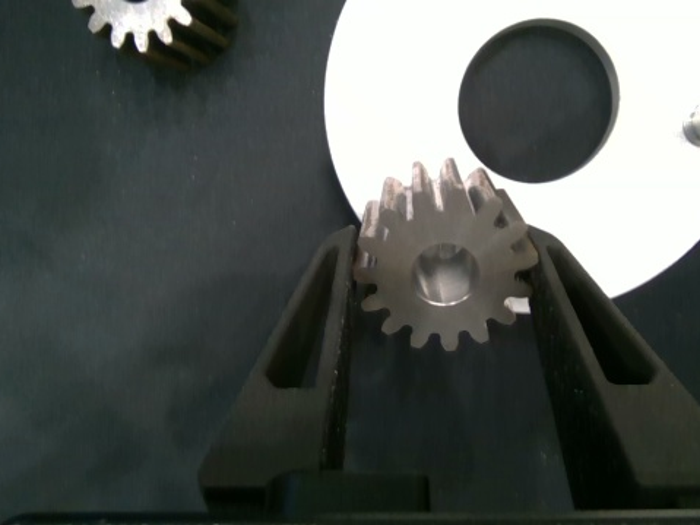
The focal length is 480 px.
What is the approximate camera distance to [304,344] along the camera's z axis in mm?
91

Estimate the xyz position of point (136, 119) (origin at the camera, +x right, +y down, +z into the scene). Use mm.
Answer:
(-75, -51, 174)

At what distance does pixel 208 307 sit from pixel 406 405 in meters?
0.08

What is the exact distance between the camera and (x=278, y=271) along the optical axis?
17.5cm

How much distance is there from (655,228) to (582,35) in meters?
0.07

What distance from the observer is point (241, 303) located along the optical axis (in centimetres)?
18.0

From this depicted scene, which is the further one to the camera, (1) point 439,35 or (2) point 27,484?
(2) point 27,484

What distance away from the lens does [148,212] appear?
0.590 ft

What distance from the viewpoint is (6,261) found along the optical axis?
19.4 cm

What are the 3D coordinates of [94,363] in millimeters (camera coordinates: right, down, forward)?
(-100, 40, 195)

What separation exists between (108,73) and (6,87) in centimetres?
3.9

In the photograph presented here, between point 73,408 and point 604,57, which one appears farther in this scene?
point 73,408

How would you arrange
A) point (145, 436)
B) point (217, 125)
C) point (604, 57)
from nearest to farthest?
point (604, 57) < point (217, 125) < point (145, 436)

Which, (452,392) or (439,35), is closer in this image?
(439,35)

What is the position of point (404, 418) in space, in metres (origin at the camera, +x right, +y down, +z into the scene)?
(0.021, 0.059, 0.176)

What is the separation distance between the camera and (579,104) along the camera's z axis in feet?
0.48

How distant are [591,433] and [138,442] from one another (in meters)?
0.18

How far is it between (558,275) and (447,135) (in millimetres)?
69

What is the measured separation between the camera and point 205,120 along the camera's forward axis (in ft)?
0.56

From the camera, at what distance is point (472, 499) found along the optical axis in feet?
0.58

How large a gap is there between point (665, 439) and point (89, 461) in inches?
8.41

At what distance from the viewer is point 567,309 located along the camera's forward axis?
8.7cm

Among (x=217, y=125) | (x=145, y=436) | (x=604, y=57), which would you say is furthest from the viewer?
(x=145, y=436)
